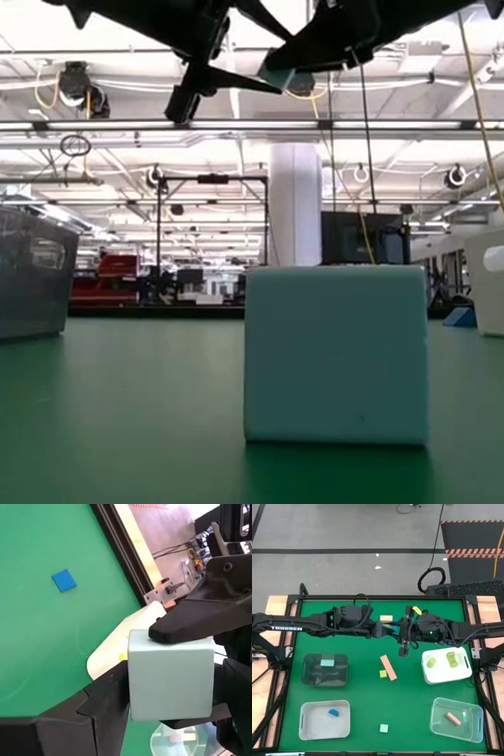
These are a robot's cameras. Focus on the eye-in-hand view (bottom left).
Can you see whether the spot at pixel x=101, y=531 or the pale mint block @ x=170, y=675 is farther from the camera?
The spot at pixel x=101, y=531.
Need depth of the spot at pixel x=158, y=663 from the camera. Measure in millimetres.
83 millimetres.
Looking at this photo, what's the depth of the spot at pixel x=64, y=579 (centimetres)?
39.0 centimetres.
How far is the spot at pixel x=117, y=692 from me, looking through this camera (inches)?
3.2 inches.
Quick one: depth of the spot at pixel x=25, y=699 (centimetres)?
29.6 centimetres.
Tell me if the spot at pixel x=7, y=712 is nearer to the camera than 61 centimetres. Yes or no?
Yes.
